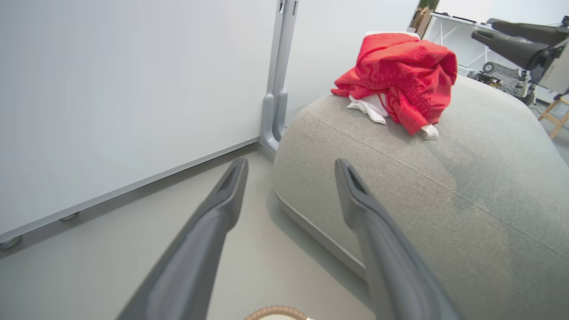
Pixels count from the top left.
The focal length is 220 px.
the clothing at (x=400, y=75)_width - 164 millimetres.
farther from lens, the grey post at (x=278, y=89) or the clothing at (x=400, y=75) - The grey post.
the seat at (x=444, y=214) distance from lens - 305 millimetres.
